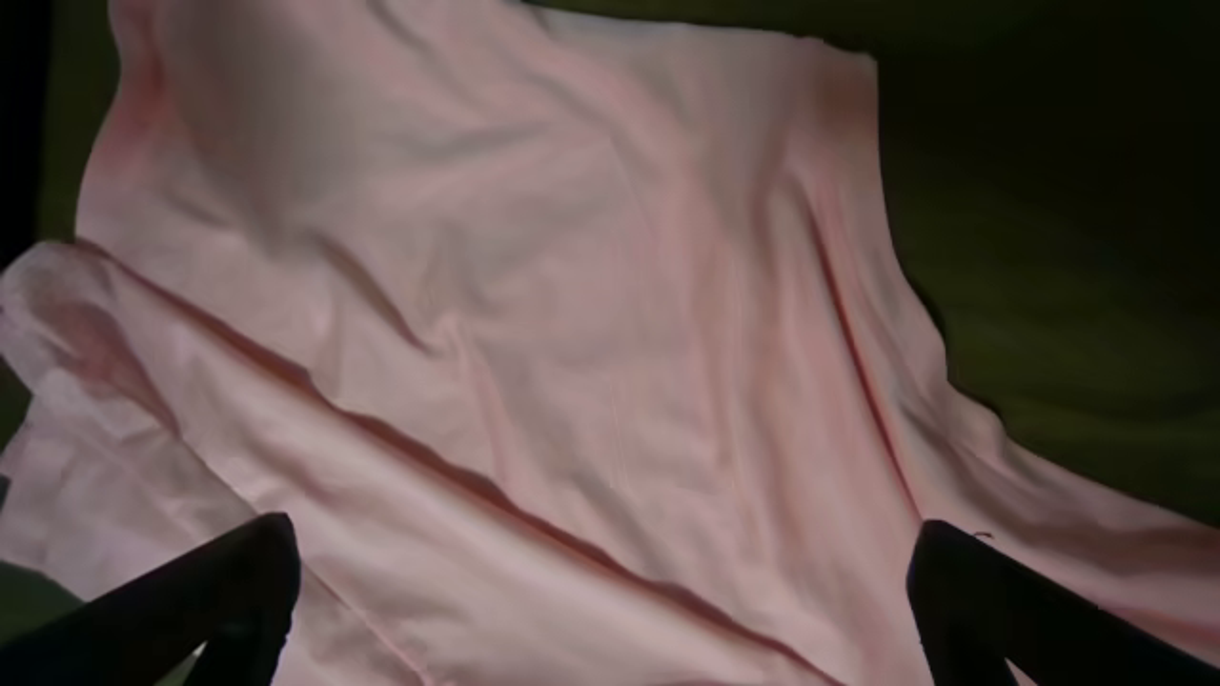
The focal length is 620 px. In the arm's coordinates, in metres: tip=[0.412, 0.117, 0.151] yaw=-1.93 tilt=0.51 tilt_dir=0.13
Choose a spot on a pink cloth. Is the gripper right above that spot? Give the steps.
Pink cloth: pixel (477, 307)
Going straight down, the gripper lands at: (705, 435)
Gap right in the image: about -0.100 m
Gap up in the image: about 0.052 m
Image right, in the arm's axes = (cos(yaw), sin(yaw)) = (cos(-1.93), sin(-1.93)) = (-0.352, -0.936)
Image up, in the arm's axes = (-sin(yaw), cos(yaw)) = (0.936, -0.352)
Move = gap right * image right + gap up * image up = -0.100 * (-0.352, -0.936) + 0.052 * (0.936, -0.352) = (0.084, 0.075) m
Target = tip + move = (0.412, 0.117) + (0.084, 0.075) = (0.496, 0.192) m
Distance to move = sqrt(0.084^2 + 0.075^2) = 0.113 m
Lined up (within 0.02 m)? 0.113 >= 0.02, so no
